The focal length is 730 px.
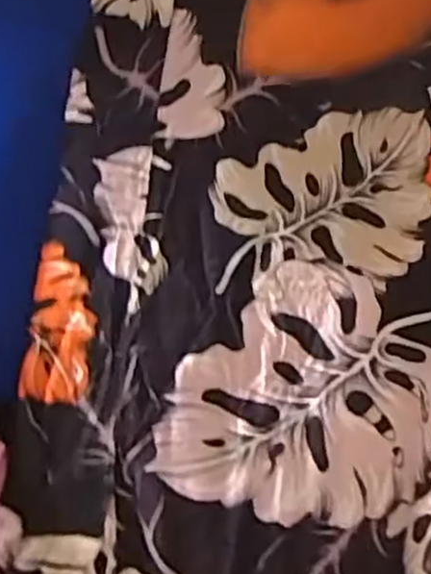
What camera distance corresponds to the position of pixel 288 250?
0.53 m

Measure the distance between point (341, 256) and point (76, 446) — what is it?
22.5 centimetres

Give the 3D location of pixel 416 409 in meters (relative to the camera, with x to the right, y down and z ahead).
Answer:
(0.140, 0.084, 0.506)

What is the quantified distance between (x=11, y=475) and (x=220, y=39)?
366 mm

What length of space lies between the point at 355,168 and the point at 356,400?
168 millimetres

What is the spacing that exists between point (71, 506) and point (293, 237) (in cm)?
23.7

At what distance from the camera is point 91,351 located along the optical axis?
1.780 ft

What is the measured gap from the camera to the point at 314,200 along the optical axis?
528 millimetres

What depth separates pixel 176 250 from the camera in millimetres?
546

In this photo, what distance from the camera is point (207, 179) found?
0.55m

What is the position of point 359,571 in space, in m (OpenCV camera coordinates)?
(0.099, 0.191, 0.509)

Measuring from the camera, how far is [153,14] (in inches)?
22.10

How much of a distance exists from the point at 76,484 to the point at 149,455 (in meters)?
0.05

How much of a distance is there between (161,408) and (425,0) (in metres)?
0.36

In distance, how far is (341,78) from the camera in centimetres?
54.0

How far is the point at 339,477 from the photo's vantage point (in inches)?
20.29

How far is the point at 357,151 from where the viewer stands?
531 mm

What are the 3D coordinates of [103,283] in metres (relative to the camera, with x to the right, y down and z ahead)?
(-0.080, -0.005, 0.551)
